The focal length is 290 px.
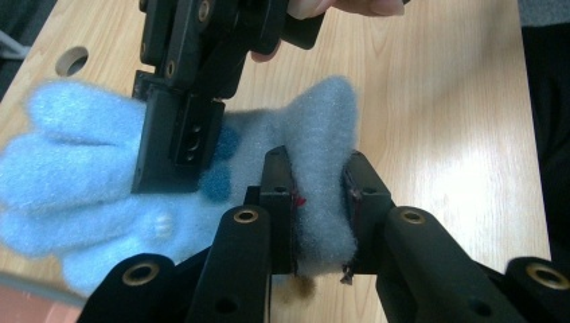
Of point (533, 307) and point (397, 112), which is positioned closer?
point (533, 307)

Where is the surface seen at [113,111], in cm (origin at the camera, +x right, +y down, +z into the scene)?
(-5.8, -1.7, 9.9)

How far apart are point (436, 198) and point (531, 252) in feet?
0.229

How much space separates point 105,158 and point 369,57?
26.3 centimetres

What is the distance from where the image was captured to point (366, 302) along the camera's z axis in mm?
216

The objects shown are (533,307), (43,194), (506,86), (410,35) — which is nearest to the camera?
(533,307)

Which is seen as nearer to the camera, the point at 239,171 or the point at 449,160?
the point at 239,171

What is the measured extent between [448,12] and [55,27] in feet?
1.694

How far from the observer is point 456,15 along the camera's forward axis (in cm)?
28.7

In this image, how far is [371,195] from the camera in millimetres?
66

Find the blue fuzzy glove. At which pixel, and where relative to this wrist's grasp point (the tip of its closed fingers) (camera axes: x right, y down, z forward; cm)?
(81, 175), offset (-7.4, -0.3, -2.2)

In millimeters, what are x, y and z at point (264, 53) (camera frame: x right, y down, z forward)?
(-6, -31, 83)

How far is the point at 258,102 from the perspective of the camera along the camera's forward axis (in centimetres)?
29.9

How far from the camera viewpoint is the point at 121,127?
0.100 meters

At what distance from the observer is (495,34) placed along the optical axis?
27.1 cm

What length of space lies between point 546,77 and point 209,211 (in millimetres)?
334

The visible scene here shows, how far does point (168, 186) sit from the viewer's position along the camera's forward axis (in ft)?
0.346

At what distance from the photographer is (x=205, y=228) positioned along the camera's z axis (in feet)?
0.362
